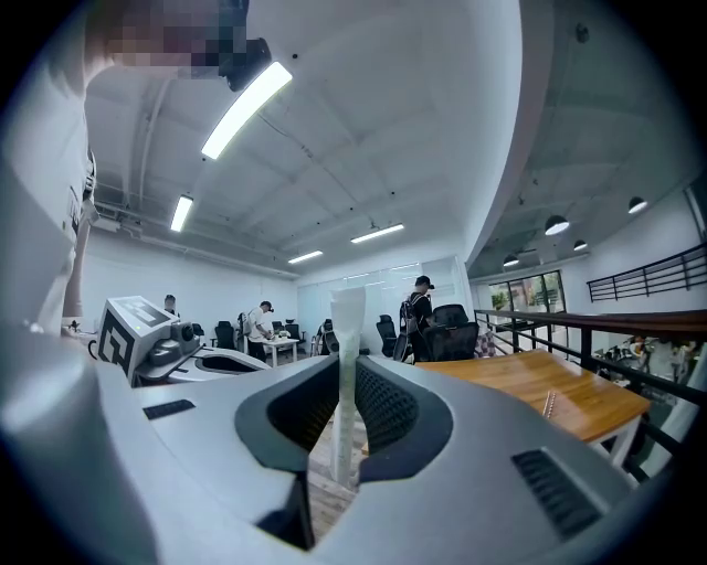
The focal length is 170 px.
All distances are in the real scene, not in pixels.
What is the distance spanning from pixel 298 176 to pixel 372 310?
368.1 centimetres

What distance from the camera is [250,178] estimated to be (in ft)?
8.610

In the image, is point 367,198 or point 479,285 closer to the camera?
point 367,198

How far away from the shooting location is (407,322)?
6.926 ft

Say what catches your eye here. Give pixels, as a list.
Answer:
- straw (345, 330)

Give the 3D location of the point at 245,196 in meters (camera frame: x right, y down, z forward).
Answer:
(-2.341, -1.804, 3.081)

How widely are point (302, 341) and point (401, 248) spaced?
4468 millimetres

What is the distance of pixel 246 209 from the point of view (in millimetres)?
3480

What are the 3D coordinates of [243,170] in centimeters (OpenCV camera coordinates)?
(-199.6, -199.3, 241.5)

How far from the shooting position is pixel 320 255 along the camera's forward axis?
5676mm

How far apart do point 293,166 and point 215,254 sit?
10.171 feet

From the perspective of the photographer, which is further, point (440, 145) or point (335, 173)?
point (335, 173)

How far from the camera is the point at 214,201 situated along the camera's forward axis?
2970 mm

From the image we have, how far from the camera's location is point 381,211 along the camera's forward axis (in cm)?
383.5

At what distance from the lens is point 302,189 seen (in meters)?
3.129

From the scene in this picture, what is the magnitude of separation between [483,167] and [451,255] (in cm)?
271.3

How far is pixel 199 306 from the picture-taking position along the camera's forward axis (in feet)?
11.104

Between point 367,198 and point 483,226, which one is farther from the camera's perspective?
point 367,198
